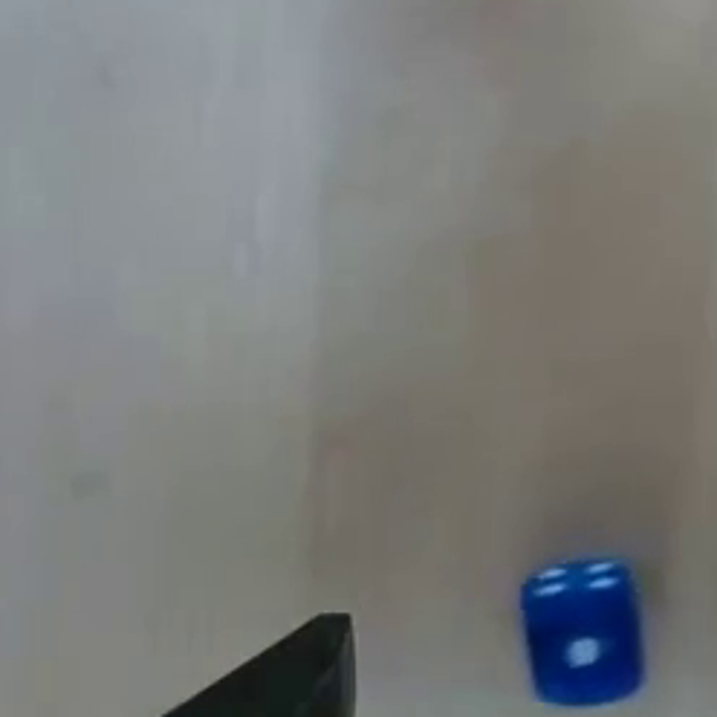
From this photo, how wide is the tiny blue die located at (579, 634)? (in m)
0.014 m
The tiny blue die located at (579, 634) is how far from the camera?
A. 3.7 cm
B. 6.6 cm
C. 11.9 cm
C
